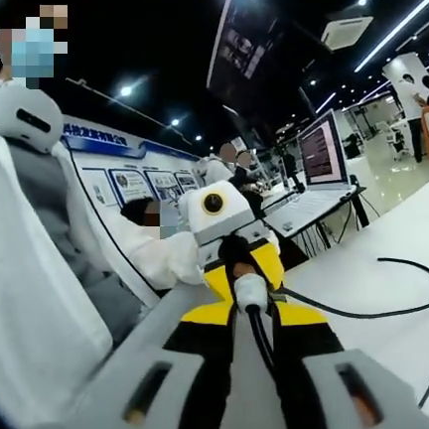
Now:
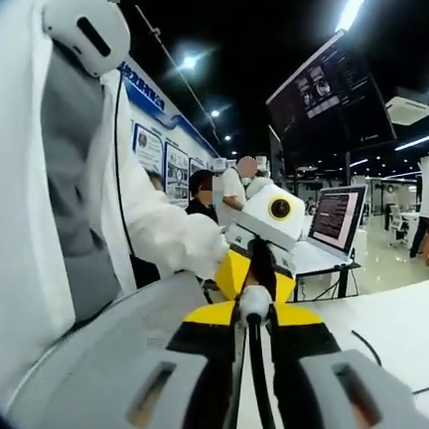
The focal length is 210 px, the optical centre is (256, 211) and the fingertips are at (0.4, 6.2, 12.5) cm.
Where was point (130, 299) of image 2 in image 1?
[151, 314]
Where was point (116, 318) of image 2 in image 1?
[142, 333]
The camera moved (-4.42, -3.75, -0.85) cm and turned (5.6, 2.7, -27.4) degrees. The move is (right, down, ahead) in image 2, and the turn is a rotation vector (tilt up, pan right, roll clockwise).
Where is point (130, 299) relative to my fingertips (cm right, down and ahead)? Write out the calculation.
Match in image 1: (151, 314)
Lens distortion: too large to triangulate
Depth by eye ≈ 22.4 cm
Right of the camera ≈ -16.8 cm
Down from the camera ≈ 11.7 cm
From the fingertips = (right, down, depth) - fingertips = (-16.8, 11.7, 22.4) - (0.4, 6.2, 12.5) = (-17.2, 5.5, 9.9) cm
If I closed now, would that point be between the fingertips? no
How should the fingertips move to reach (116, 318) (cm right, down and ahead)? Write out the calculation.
Match in image 1: (142, 333)
Lens distortion: too large to triangulate
Depth by eye ≈ 18.6 cm
Right of the camera ≈ -16.9 cm
Down from the camera ≈ 12.9 cm
From the fingertips = (right, down, depth) - fingertips = (-16.9, 12.9, 18.6) - (0.4, 6.2, 12.5) = (-17.3, 6.7, 6.1) cm
If I closed now, would that point be between the fingertips? no
